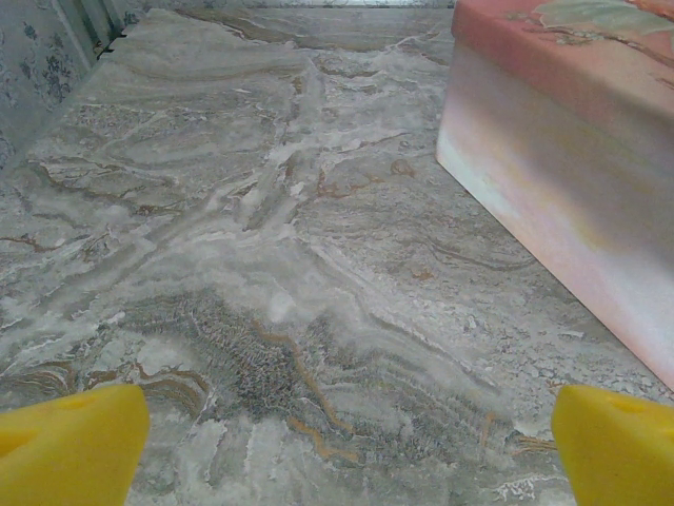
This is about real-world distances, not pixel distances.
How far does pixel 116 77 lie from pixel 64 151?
0.09 meters

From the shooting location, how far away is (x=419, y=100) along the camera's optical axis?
28.1 cm

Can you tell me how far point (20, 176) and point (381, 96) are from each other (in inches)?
9.16

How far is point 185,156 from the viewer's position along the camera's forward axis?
0.25 metres

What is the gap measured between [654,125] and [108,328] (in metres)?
0.22

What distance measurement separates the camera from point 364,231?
209 millimetres

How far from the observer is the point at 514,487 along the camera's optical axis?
13.7 cm

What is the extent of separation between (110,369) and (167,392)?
1.12 inches

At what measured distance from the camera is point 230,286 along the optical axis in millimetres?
191

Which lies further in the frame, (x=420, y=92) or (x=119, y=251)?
(x=420, y=92)

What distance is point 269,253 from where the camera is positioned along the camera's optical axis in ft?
0.67

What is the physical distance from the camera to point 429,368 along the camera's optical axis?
0.16 m

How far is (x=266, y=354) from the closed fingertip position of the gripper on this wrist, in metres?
0.08

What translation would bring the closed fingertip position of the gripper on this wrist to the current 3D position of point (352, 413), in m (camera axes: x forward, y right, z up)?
(0.061, 0.002, -0.025)

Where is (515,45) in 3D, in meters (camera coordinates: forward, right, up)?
(0.159, 0.067, 0.080)

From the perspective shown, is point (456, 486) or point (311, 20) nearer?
point (456, 486)

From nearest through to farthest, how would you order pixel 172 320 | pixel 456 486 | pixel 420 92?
pixel 456 486
pixel 172 320
pixel 420 92

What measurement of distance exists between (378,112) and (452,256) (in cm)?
12.5

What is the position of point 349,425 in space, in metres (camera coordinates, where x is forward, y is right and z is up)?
(0.152, 0.003, -0.063)

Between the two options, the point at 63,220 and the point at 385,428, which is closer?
the point at 385,428

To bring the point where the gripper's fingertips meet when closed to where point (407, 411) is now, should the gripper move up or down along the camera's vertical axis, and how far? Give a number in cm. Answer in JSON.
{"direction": "down", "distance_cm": 2.4}

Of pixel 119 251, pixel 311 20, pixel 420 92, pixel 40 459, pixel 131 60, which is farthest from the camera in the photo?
pixel 311 20

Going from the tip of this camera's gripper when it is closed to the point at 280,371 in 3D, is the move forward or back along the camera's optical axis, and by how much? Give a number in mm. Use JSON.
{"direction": "forward", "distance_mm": 72}

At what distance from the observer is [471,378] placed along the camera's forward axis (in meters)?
0.16

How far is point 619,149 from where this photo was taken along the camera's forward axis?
13.7 centimetres

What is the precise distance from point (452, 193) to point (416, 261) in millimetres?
52

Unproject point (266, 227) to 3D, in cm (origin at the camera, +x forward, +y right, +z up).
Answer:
(21.3, -3.9, 1.4)
